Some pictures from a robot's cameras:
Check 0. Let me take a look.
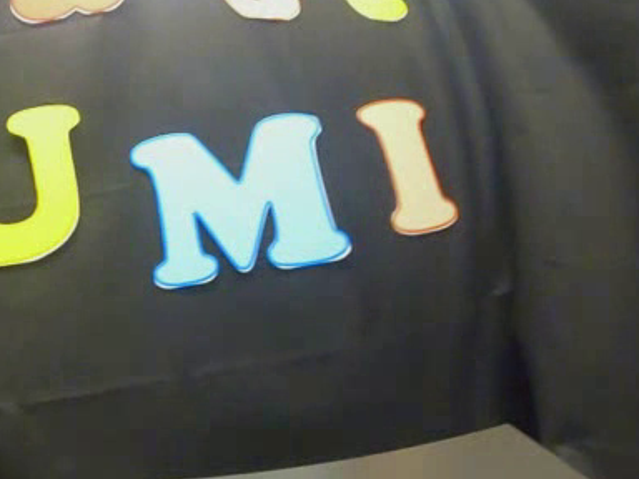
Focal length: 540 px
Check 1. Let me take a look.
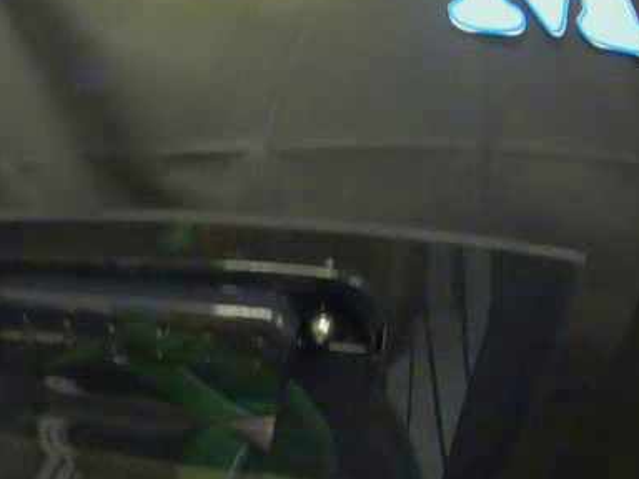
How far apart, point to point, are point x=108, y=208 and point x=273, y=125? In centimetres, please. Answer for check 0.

about 34.8 cm

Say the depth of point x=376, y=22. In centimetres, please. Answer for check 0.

about 112.6 cm

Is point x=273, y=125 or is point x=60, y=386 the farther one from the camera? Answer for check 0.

point x=273, y=125

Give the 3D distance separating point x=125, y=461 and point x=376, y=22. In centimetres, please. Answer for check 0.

about 113.0 cm

